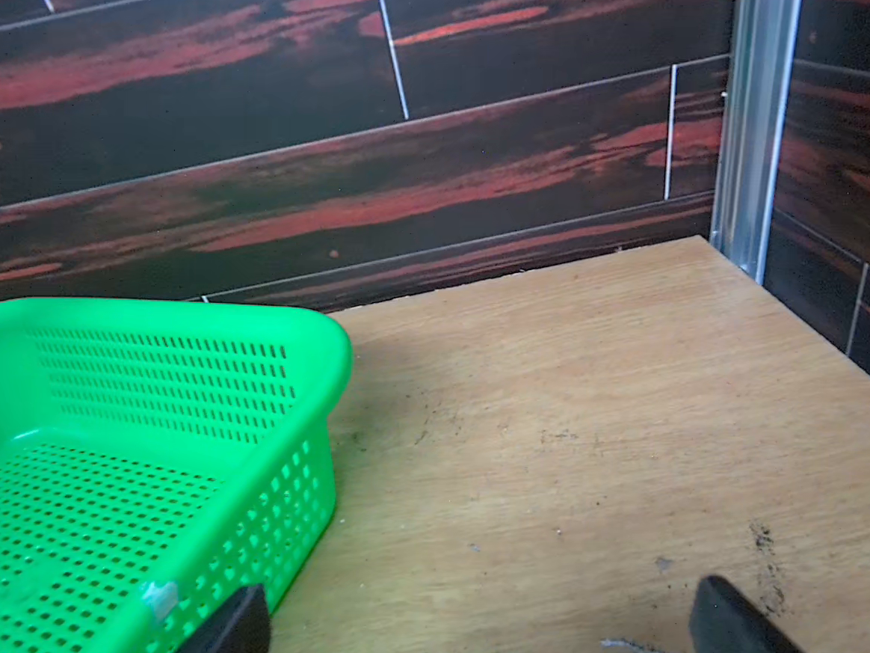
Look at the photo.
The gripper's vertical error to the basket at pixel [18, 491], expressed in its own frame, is 16.2 cm down.
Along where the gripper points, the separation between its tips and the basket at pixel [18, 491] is 19.3 cm.
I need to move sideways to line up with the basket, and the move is 31.1 cm to the left.
